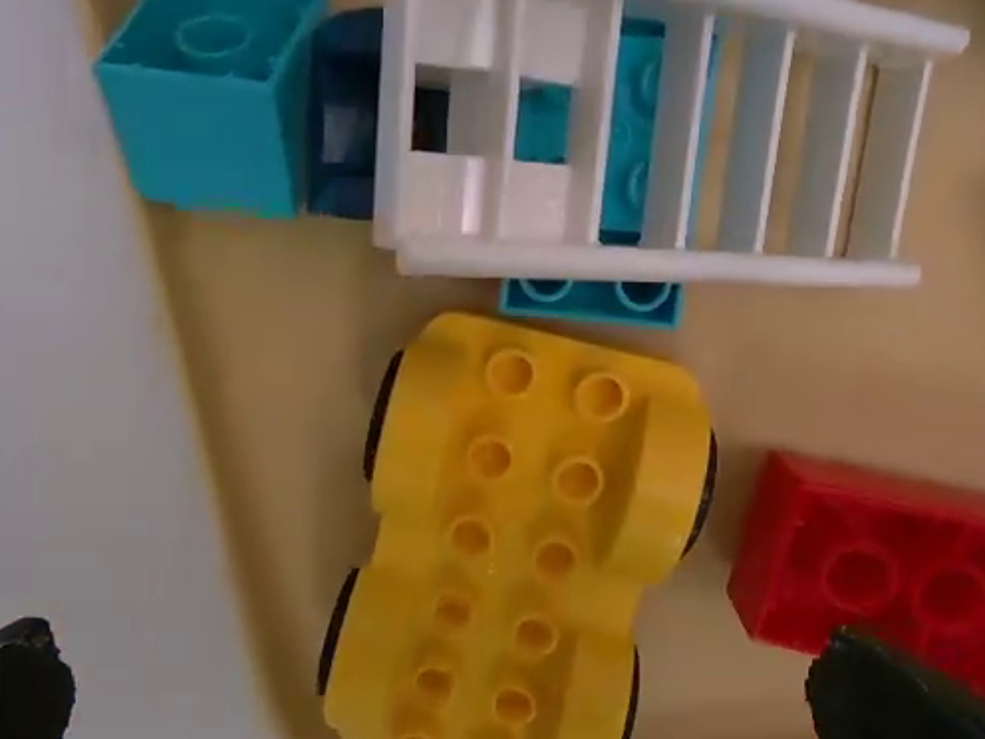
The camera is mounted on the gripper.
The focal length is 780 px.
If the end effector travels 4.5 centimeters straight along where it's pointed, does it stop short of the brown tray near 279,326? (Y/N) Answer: Y
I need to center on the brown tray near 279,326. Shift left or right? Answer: left
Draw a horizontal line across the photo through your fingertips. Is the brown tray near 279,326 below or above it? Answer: above
